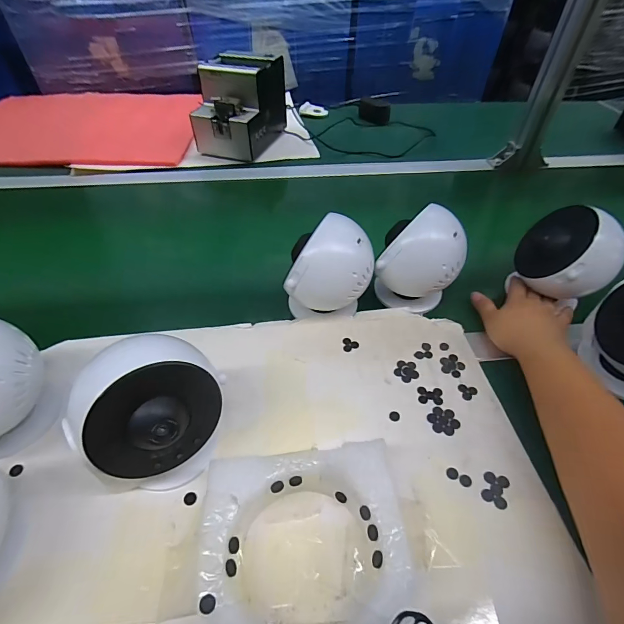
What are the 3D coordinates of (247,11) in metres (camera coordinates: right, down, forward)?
(-0.159, -0.740, 0.906)

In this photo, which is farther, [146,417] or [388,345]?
[388,345]

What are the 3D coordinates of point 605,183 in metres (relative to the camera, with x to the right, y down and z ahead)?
(0.805, -0.351, 1.009)

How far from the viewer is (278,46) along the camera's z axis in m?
0.957

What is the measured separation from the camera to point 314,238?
0.375m

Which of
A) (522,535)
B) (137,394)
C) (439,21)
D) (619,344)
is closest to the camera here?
(137,394)

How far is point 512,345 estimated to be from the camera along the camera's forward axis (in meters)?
0.394

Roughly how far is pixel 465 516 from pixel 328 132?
2.445ft

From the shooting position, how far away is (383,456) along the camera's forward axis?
0.303 meters

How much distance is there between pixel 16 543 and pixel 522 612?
0.379 m

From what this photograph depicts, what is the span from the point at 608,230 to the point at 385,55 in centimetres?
86.2

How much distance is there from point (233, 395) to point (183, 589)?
15.2cm

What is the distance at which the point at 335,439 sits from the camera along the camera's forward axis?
0.343 m

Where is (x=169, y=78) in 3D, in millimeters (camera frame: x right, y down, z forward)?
(-379, -621, 981)

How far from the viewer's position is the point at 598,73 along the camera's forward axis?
114.0cm

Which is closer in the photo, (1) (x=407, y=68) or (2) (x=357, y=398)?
(2) (x=357, y=398)

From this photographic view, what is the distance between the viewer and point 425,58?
39.68 inches

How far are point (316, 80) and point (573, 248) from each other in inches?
34.51

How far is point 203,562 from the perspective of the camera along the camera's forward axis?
250 millimetres

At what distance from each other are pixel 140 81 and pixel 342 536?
1.132m

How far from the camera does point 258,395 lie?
36.6 centimetres

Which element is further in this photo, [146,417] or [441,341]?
[441,341]

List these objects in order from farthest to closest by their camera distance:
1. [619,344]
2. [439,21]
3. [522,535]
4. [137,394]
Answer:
[439,21] > [619,344] > [522,535] > [137,394]
